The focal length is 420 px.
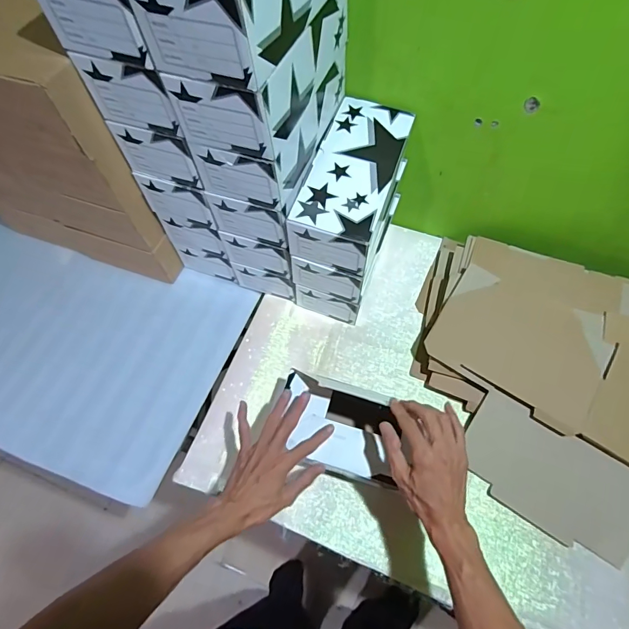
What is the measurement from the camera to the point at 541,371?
704mm

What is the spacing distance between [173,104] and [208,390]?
48.1 cm

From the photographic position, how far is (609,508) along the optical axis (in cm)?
65.3

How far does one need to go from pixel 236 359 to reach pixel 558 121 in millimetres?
658

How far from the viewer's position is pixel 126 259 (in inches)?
32.05

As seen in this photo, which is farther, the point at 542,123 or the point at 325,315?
the point at 325,315

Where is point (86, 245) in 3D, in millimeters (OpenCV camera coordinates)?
(-458, -142, 835)

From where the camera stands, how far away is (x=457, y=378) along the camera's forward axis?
2.385 feet

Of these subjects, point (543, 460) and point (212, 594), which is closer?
point (543, 460)

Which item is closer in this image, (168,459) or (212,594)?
(168,459)

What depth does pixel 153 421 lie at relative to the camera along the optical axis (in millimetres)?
742

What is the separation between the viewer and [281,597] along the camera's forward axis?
1.28 m

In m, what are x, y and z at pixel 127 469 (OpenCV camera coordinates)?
(-0.309, 0.252, 0.712)

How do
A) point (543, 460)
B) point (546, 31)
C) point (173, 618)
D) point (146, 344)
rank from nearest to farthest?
1. point (546, 31)
2. point (543, 460)
3. point (146, 344)
4. point (173, 618)

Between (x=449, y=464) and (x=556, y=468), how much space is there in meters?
0.27

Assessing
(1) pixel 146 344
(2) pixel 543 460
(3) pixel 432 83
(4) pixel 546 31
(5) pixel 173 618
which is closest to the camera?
(4) pixel 546 31

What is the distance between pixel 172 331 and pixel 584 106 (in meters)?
0.77

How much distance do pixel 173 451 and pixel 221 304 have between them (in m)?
0.28

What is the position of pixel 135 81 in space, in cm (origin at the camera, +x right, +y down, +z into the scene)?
(-20.3, -26.5, 45.8)

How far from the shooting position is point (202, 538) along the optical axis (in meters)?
0.49

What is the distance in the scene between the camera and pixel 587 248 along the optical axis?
83.8cm

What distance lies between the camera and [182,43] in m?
0.39

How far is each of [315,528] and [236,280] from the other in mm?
465
